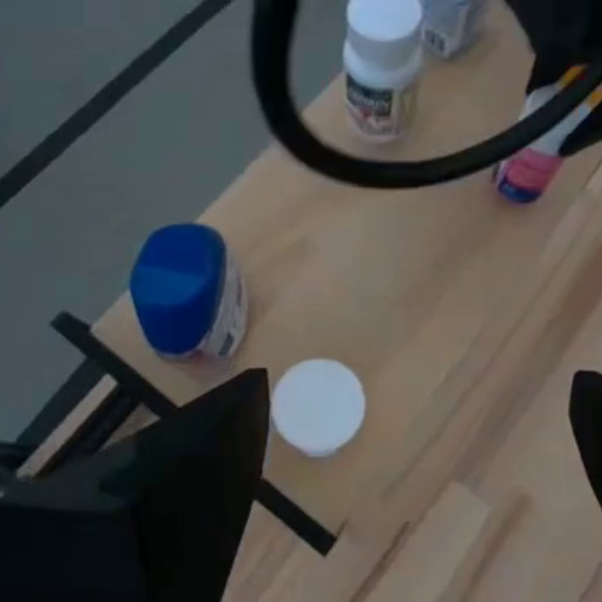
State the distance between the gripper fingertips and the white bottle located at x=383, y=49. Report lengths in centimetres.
Approximately 26.1 centimeters.
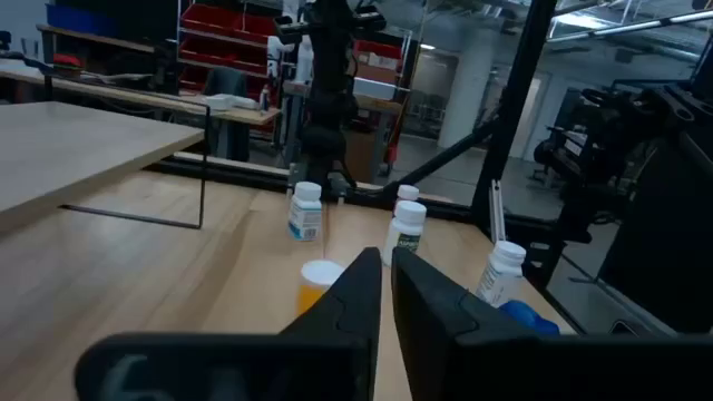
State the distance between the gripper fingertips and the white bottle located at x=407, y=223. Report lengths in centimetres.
Approximately 40.8 centimeters.
